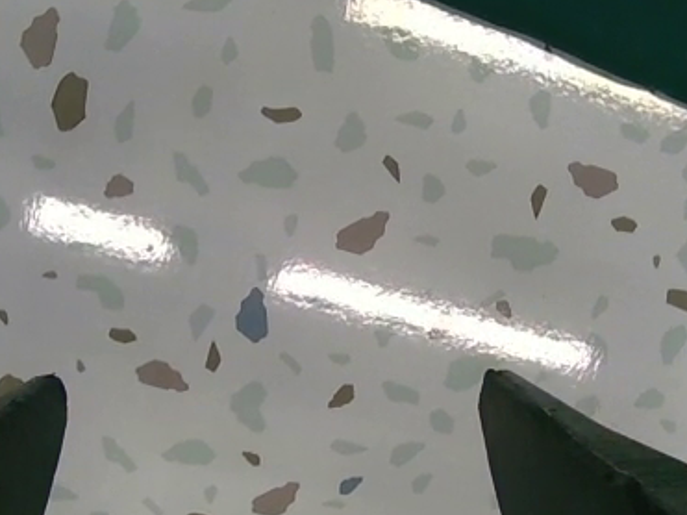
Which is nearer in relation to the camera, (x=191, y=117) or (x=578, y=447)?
(x=578, y=447)

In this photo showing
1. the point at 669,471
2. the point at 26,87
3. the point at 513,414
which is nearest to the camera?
the point at 669,471

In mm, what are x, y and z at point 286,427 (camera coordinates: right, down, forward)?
(-24, 69, 292)

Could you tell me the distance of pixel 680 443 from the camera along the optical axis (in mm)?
310

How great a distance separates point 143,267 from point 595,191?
0.173 meters

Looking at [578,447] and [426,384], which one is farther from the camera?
[426,384]

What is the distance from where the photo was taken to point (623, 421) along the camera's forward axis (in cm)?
30.5

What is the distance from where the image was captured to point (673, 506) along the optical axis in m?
0.080

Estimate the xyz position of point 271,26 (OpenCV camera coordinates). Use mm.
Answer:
(-25, -81, 252)

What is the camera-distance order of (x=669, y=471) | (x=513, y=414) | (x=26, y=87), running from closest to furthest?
(x=669, y=471)
(x=513, y=414)
(x=26, y=87)

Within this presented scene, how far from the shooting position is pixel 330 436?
295mm

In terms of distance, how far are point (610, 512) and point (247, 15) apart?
0.209 m

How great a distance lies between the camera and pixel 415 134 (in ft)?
0.872

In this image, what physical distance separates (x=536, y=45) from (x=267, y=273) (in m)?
0.128

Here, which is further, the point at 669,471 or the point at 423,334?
the point at 423,334

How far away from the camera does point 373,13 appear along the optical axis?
0.254 meters

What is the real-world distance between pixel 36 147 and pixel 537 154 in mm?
184

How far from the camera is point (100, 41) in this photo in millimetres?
248

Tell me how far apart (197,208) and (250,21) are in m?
0.069

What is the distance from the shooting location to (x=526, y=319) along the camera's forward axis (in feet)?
0.948

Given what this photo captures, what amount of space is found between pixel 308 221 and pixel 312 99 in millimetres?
45

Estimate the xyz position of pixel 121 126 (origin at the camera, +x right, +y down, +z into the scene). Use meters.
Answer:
(-0.080, -0.047, 0.256)

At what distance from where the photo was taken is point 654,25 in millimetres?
260
